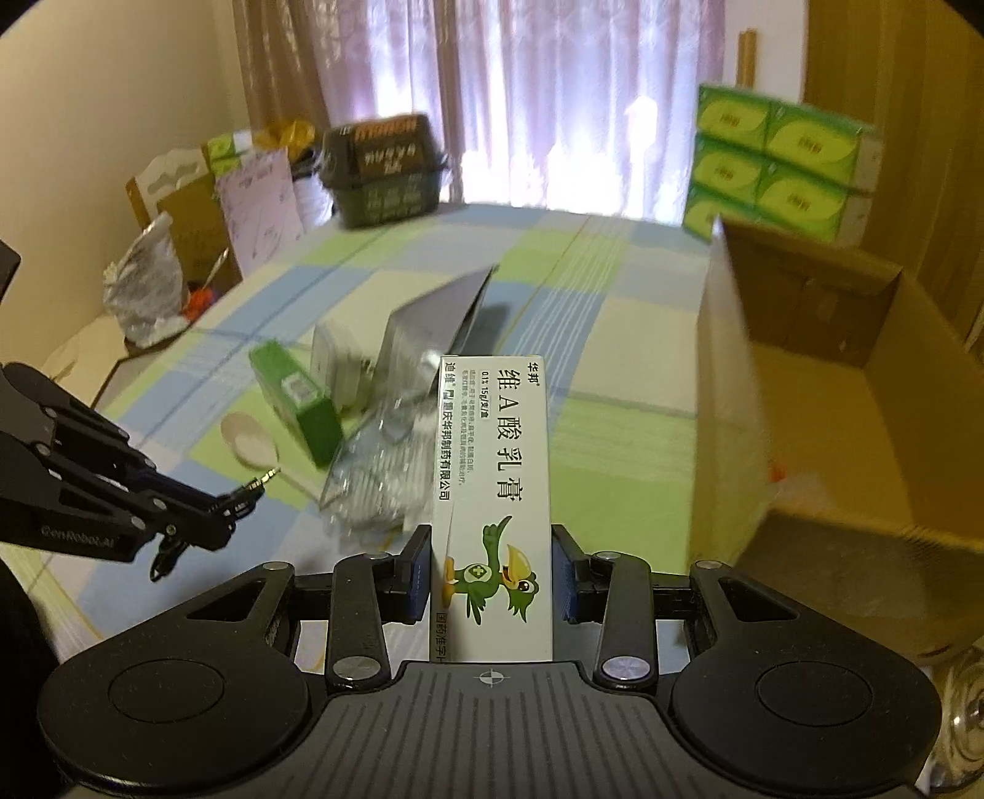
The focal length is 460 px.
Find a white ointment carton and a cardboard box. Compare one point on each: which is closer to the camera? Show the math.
White ointment carton: at (495, 468), depth ≈ 13.8 cm
Cardboard box: at (818, 394), depth ≈ 36.4 cm
Depths: 13.8 < 36.4
Closer: white ointment carton
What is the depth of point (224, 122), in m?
1.462
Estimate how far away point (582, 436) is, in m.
0.348
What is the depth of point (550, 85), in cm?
121.0
